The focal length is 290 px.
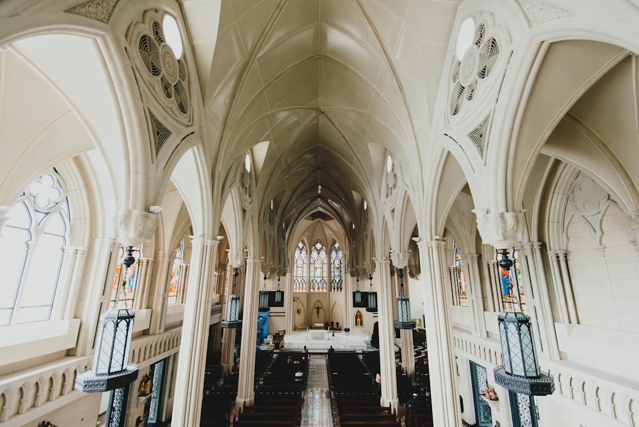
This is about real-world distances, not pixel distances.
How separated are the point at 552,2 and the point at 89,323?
10.9 meters

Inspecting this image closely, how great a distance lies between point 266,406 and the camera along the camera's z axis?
9.69 m

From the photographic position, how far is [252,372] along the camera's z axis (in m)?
11.0

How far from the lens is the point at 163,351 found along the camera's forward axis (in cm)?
1160

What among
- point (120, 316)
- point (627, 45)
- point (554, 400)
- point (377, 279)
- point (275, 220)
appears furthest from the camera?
point (275, 220)

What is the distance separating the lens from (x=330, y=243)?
31.8 metres

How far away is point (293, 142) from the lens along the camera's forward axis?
12.0 meters

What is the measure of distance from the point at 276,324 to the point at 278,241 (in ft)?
34.5

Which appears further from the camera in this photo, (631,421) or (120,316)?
(631,421)

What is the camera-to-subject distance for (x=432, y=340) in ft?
23.3

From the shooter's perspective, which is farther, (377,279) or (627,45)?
(377,279)

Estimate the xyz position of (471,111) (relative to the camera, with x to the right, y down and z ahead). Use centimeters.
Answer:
(277, -186, 524)

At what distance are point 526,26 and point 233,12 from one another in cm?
524

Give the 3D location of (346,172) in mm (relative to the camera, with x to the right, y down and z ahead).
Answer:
(1393, -2115, 14719)

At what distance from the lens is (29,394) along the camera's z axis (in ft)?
18.8

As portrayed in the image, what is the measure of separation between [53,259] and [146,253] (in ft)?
13.3

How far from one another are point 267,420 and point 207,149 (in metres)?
7.98

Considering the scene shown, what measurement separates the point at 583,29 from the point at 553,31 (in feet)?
1.65

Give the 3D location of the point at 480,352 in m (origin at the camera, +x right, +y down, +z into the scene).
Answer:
(6.22, 5.37, 11.09)

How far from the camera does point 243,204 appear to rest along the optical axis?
35.1ft

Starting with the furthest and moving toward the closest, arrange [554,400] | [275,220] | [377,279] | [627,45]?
[275,220]
[377,279]
[554,400]
[627,45]

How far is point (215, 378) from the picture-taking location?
15523 millimetres

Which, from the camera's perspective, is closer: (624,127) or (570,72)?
(570,72)
